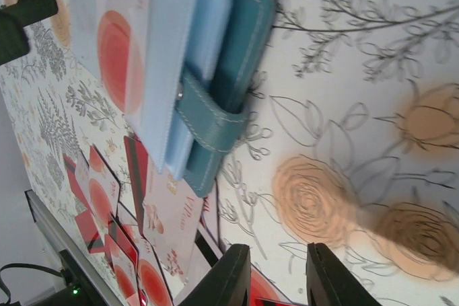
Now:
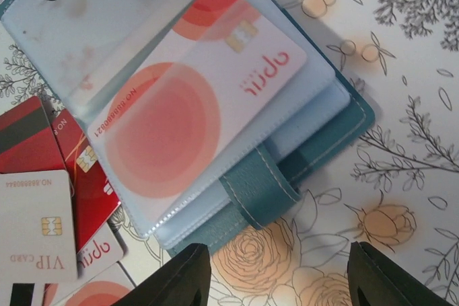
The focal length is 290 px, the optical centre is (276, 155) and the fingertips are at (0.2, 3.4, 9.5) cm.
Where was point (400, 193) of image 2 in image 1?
[438, 68]
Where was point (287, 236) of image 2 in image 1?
[334, 178]
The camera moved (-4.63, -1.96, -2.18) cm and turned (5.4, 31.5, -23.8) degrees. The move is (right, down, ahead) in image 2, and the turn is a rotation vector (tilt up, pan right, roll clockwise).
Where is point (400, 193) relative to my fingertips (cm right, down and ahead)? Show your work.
Same point in image 1: (438, 68)
Lens distortion: small
With the camera's turn undone = (438, 68) rotated by (-5.4, -31.5, 23.8) degrees = (279, 138)
Parallax in x = 279 - 400 = -121 px
Pixels from centre = 279 - 276 = 3 px
Depth = (focal length × move right - pixels from centre × move ahead) / parallax = (290 × (-4.63) - 3 × (-2.18)) / (-121) = (-1342.7 - (-6.54)) / (-121) = -1336.16 / (-121) = 11.0 cm
Right of the camera = (x - centre x) × depth / focal length = (400 - 276) × 11.0 / 290 = 4.7 cm
Down from the camera = (y - centre y) × depth / focal length = (193 - 155) × 11.0 / 290 = 1.4 cm
From the fingertips = (right, down, depth) - fingertips = (4.7, 1.4, 11.0) - (0.2, 3.4, 9.5) = (4.5, -2.0, 1.5) cm
Between the fingers? no
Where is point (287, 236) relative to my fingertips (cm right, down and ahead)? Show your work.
Same point in image 1: (334, 178)
Lens distortion: small
With the camera's turn undone = (334, 178) rotated by (-5.4, -31.5, 23.8) degrees = (152, 196)
Parallax in x = 152 - 287 = -135 px
Pixels from centre = 152 - 276 = -124 px
Depth = (focal length × move right - pixels from centre × move ahead) / parallax = (290 × (-4.63) - (-124) × (-2.18)) / (-135) = (-1342.7 - 270.32) / (-135) = -1613.02 / (-135) = 11.9 cm
Right of the camera = (x - centre x) × depth / focal length = (287 - 276) × 11.9 / 290 = 0.5 cm
Down from the camera = (y - centre y) × depth / focal length = (236 - 155) × 11.9 / 290 = 3.3 cm
From the fingertips = (right, down, depth) - fingertips = (0.5, 3.3, 11.9) - (0.2, 3.4, 9.5) = (0.3, -0.1, 2.4) cm
Between the fingers? no
